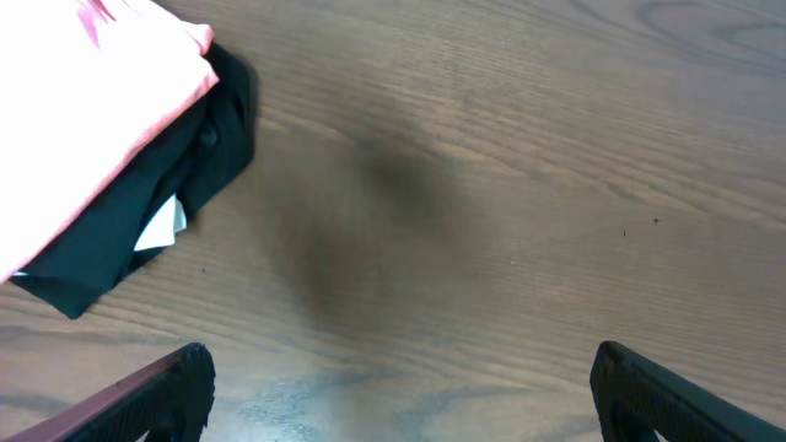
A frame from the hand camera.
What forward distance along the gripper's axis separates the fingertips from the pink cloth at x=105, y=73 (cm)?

15.8 centimetres

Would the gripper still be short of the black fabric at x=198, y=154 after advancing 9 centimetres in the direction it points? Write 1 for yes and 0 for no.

1

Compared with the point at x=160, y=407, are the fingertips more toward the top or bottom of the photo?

top

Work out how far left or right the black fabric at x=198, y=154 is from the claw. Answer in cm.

left by 14.2 centimetres

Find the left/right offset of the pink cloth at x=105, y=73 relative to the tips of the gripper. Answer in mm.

left by 159 millimetres

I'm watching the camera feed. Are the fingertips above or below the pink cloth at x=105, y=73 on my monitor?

below

